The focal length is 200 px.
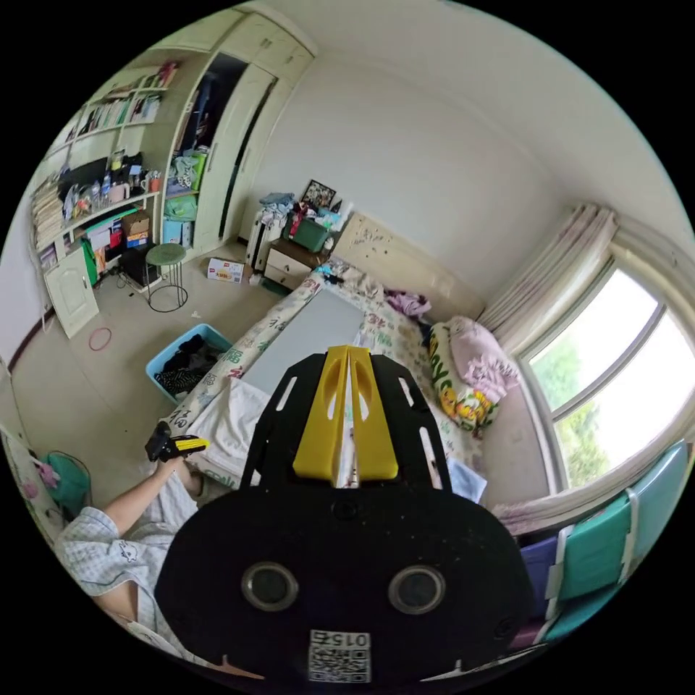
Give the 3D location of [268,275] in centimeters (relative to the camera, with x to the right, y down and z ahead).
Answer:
(-96.3, -91.2, 217.0)

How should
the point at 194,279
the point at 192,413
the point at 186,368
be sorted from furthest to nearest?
the point at 194,279 > the point at 186,368 > the point at 192,413

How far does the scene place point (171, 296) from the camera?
155.0 cm

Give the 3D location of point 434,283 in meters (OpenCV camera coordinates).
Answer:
(1.052, -0.888, 2.365)

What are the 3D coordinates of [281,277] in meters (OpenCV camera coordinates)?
(-0.781, -0.862, 2.147)

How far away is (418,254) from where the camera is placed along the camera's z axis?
2.21 metres

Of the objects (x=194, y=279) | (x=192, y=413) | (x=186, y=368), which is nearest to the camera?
(x=192, y=413)

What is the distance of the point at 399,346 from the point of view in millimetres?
1878

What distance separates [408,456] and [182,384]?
1501mm

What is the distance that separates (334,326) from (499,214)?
234.8 centimetres

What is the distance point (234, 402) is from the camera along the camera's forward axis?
879 mm

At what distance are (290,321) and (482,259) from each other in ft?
7.71

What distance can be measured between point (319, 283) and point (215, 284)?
1.21m

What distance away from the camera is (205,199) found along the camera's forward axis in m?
1.53

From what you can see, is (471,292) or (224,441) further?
(471,292)

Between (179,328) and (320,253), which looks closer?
(179,328)

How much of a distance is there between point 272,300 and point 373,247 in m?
1.32

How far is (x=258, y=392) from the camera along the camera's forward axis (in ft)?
3.21

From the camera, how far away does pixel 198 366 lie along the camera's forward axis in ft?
3.87

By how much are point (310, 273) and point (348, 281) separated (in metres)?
0.42

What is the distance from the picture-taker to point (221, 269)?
1.92 m

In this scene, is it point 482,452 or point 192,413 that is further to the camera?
point 482,452

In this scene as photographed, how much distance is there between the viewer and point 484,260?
2.06m
